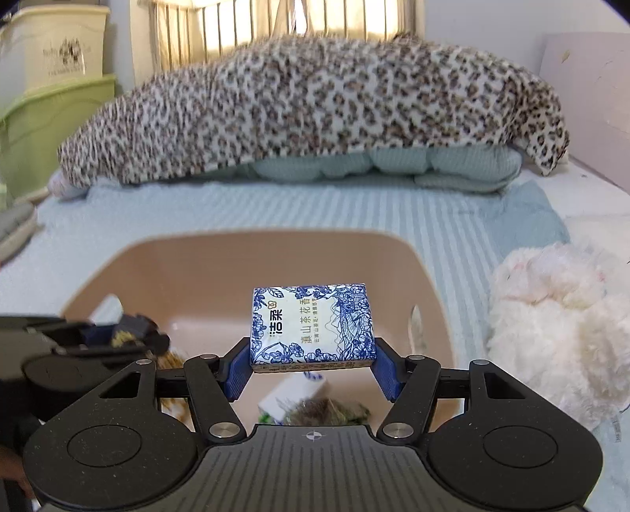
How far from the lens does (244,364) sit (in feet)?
0.370

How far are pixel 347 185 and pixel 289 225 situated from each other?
21.2cm

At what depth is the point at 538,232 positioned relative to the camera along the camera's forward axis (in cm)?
42.9

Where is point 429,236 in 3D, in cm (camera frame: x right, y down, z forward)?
(19.0, -6.6, 46.0)

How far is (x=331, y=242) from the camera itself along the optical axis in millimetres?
263

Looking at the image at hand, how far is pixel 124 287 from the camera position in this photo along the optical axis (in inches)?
10.45

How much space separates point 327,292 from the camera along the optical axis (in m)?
0.141

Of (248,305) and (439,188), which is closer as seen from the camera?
(248,305)

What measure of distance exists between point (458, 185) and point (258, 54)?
1.926 feet

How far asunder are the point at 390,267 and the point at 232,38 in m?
2.042

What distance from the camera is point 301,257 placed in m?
0.275

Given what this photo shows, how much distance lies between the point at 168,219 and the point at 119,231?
4.70 inches

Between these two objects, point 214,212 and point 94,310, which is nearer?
point 94,310

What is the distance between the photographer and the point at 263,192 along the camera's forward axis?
64.8cm

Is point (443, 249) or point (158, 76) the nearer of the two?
point (443, 249)

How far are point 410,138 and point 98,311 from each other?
62.1 cm

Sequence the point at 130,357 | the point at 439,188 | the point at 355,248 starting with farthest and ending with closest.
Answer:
the point at 439,188 → the point at 355,248 → the point at 130,357

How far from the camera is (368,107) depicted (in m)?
0.533

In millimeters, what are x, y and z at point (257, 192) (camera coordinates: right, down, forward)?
(-131, -190, 647)

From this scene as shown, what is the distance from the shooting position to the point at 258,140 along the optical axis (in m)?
0.619

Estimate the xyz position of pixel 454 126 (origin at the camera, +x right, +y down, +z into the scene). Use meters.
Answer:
(0.291, -0.312, 0.508)

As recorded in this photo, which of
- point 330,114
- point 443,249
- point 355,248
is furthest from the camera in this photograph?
point 330,114

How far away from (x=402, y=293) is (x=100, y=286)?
0.942 ft
